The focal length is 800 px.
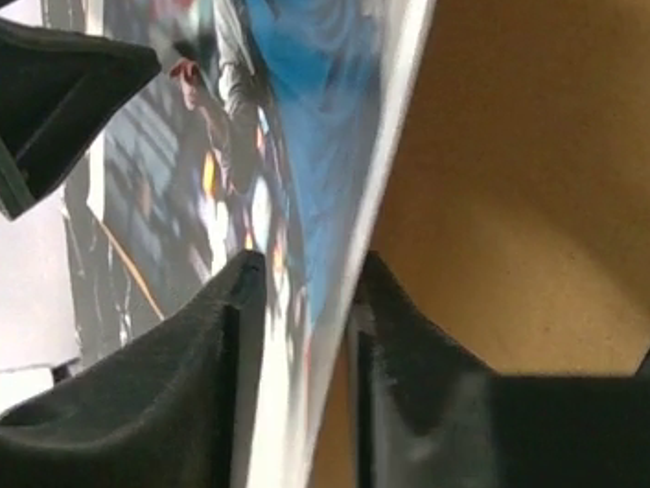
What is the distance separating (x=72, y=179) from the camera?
48.7cm

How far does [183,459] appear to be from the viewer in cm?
8.7

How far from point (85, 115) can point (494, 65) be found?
17.7 centimetres

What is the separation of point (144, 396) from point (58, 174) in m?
0.23

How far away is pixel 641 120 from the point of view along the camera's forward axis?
0.466ft

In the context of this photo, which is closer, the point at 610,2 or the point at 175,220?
the point at 610,2

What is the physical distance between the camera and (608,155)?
15.1 cm

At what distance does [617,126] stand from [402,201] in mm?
72

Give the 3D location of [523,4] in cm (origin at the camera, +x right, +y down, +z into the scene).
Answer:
(4.0, -4.9, 15.8)

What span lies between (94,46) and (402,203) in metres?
0.14

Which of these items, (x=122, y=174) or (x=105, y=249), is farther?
(x=105, y=249)

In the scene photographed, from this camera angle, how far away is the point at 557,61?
15.5cm

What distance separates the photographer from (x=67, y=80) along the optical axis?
0.28 m

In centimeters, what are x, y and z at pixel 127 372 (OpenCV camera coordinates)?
(-2.1, 1.4, 8.9)

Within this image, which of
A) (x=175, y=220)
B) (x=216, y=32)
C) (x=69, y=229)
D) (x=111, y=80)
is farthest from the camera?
(x=69, y=229)

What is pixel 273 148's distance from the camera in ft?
0.83

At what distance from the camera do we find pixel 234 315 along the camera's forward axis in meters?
0.12

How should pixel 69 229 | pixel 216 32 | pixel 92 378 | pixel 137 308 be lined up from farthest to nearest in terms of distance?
pixel 69 229 > pixel 137 308 > pixel 216 32 > pixel 92 378

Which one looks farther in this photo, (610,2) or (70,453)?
(610,2)

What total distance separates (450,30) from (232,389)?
98 mm

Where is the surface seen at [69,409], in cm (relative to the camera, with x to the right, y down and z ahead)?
(-2.4, 1.5, 7.6)

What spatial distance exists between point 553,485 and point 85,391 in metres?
0.06

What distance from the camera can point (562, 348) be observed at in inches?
6.88
